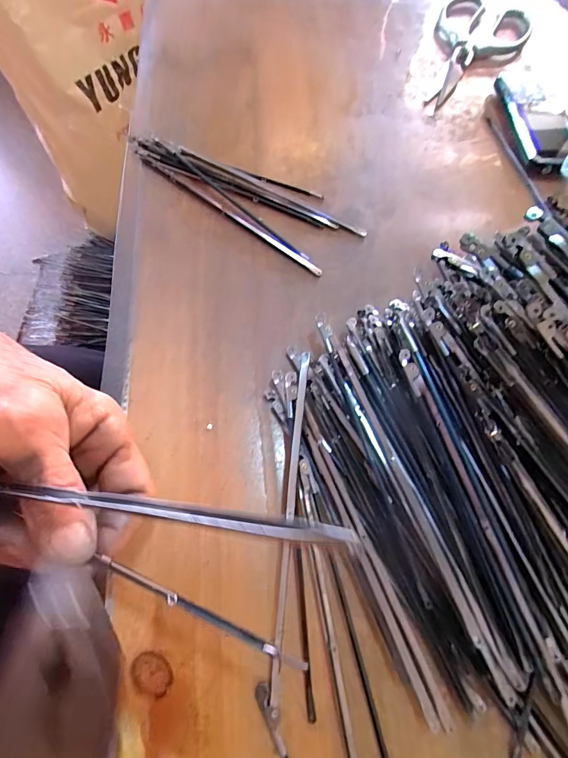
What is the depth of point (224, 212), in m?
0.298
